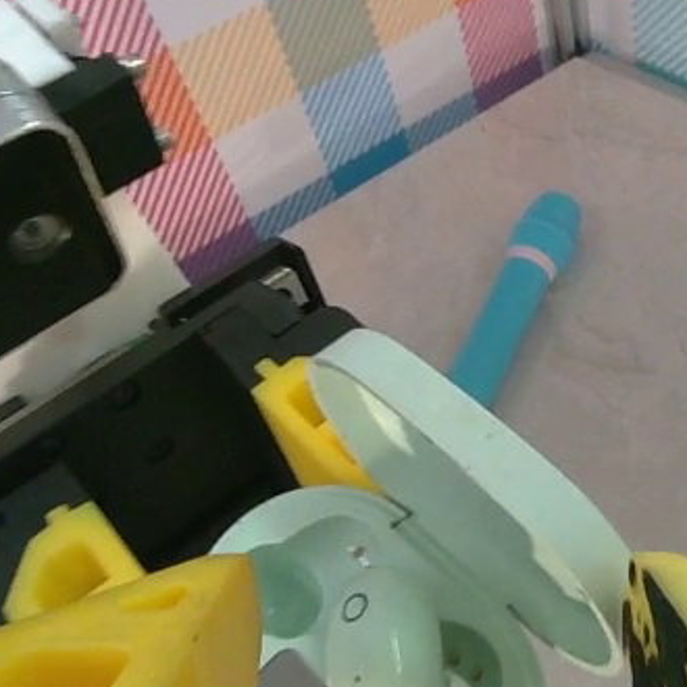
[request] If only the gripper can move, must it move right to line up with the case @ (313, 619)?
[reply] No
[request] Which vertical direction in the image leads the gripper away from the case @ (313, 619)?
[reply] Up
